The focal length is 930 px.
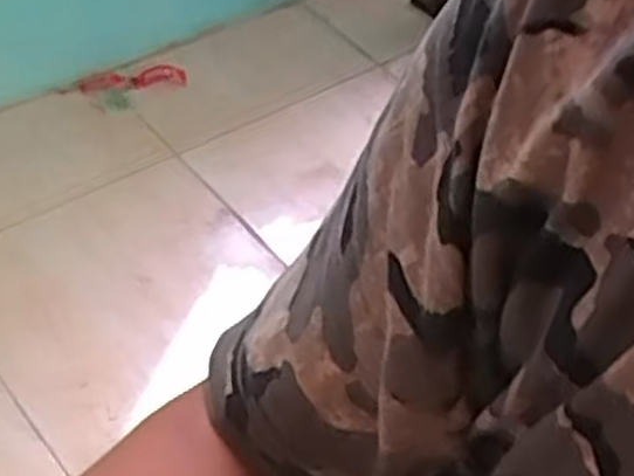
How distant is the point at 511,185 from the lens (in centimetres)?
22.9

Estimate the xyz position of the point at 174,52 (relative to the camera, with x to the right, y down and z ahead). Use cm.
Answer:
(-24.9, -31.9, 162.4)

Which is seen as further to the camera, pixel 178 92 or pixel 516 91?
pixel 178 92

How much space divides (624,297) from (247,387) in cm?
14.4

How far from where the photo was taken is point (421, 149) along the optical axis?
268 millimetres

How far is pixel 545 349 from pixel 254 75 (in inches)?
58.11

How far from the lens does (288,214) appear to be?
137.2cm

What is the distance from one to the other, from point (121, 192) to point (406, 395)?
3.598 ft

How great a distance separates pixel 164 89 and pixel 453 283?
53.48 inches

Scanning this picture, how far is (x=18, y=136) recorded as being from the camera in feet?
4.423

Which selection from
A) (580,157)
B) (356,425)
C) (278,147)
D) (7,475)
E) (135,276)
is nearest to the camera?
(580,157)

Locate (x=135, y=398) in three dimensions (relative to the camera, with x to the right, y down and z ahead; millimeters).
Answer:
(-217, 191, 1077)

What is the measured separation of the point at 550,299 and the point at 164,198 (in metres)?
1.132

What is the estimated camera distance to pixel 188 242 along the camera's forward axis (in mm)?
1278

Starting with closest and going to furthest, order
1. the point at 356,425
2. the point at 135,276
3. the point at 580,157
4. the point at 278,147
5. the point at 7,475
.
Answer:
the point at 580,157 → the point at 356,425 → the point at 7,475 → the point at 135,276 → the point at 278,147

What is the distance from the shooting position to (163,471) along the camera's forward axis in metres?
0.305

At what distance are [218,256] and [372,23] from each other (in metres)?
0.738

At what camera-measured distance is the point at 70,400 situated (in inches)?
41.57

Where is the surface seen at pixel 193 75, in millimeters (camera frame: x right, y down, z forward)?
(-213, -274, 1597)

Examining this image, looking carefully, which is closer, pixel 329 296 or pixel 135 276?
pixel 329 296

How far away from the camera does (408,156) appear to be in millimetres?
271

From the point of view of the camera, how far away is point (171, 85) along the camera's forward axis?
5.129ft

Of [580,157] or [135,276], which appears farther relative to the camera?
[135,276]
